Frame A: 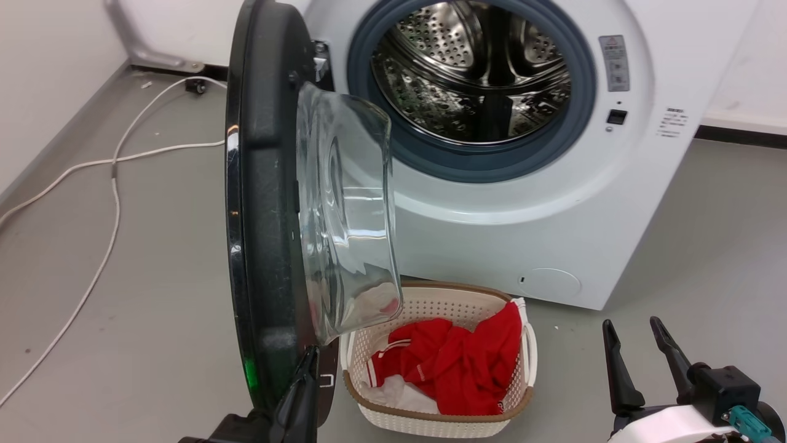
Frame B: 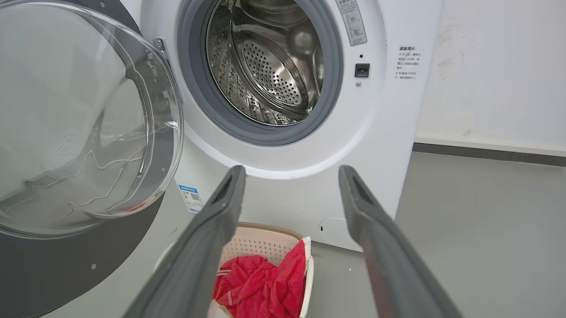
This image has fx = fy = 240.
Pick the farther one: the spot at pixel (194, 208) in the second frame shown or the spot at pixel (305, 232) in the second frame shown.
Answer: spot at pixel (194, 208) in the second frame shown
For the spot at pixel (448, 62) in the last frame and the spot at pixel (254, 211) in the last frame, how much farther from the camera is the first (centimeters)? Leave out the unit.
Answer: 13.9
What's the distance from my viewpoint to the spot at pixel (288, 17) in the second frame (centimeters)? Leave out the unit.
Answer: 71.7
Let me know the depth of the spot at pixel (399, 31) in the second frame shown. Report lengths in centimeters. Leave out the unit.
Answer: 32.6
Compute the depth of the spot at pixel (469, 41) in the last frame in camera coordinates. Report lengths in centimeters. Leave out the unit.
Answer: 75.0
